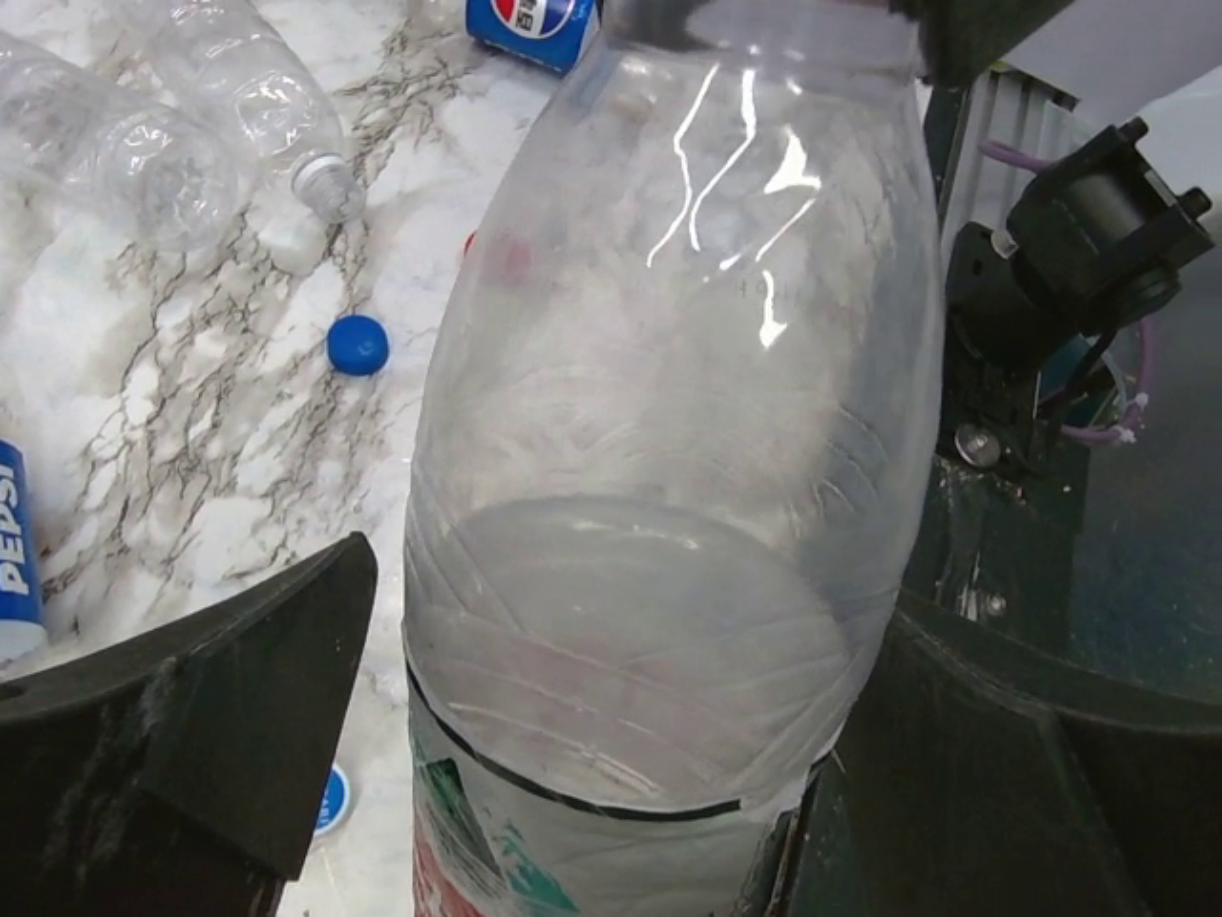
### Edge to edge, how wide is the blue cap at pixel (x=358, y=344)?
Approx. 2.9 cm.

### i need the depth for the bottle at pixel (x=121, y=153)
Approx. 33.4 cm.

